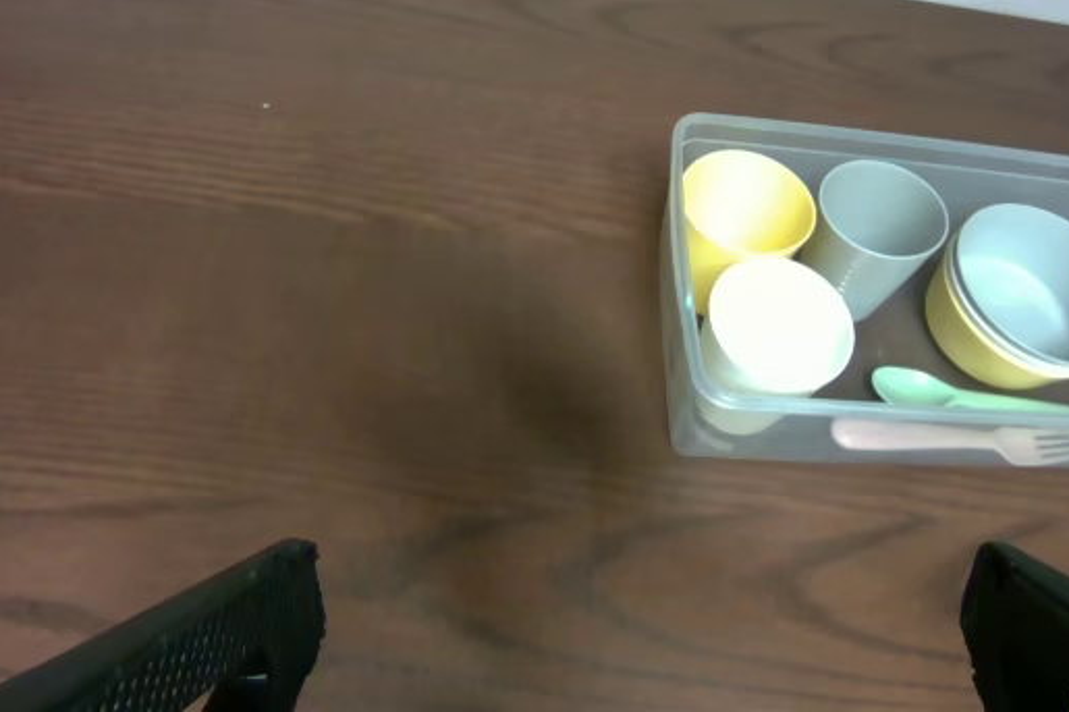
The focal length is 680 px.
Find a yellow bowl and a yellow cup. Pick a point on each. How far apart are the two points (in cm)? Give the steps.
Yellow bowl: pixel (976, 356), depth ≈ 41.6 cm
Yellow cup: pixel (750, 212), depth ≈ 41.0 cm
Offset in the image plane ≈ 16.6 cm
Depth offset = 41.6 − 41.0 = 0.6 cm
Distance = √(offset in the image plane² + depth offset²) = √(16.6² + 0.6²) = 16.6 cm
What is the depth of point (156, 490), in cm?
33.2
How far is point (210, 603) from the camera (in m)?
0.07
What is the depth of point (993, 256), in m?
0.46
